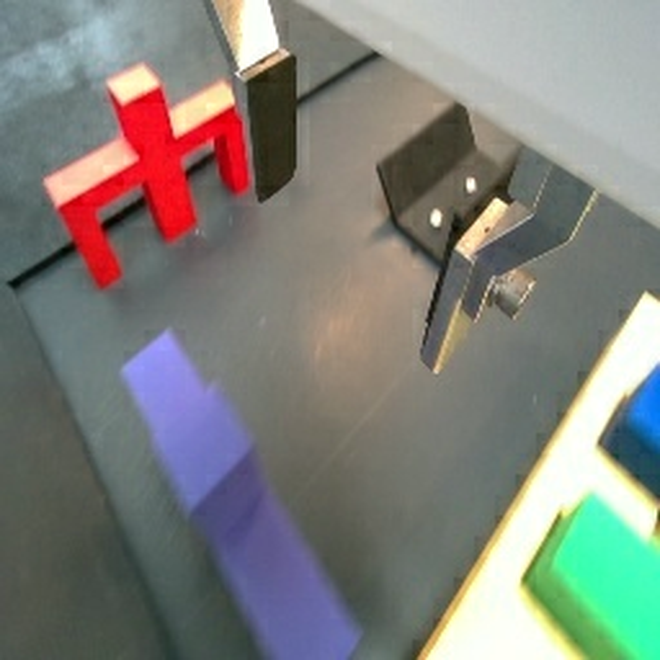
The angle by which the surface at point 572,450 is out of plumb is 89 deg.
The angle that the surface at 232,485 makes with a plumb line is 1 deg.
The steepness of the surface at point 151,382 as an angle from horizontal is 1 deg.
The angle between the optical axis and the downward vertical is 37 deg.
